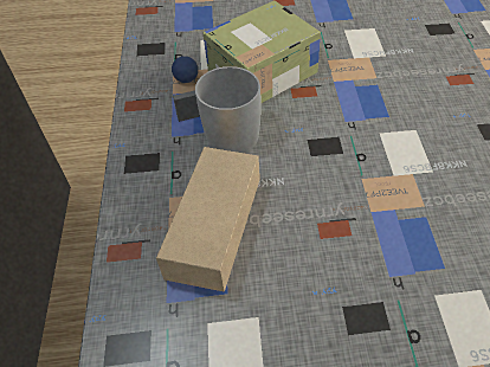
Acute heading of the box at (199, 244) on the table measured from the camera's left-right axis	75°
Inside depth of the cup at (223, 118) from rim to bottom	3.6 inches
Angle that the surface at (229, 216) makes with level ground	0°
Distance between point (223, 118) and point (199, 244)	6.9 inches
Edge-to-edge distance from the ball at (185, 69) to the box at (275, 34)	0.6 inches
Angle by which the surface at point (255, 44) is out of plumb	90°
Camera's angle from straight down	38°
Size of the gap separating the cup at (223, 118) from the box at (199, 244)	1.1 inches
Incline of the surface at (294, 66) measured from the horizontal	90°
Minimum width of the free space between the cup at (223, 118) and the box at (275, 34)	0.7 inches
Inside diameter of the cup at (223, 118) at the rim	3.2 inches
